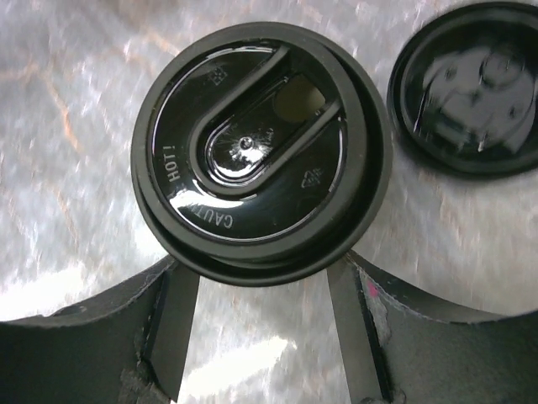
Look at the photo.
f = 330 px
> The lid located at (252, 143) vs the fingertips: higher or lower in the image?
Higher.
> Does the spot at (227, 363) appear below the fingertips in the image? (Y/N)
Y.
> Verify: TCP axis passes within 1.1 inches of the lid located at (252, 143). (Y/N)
N.
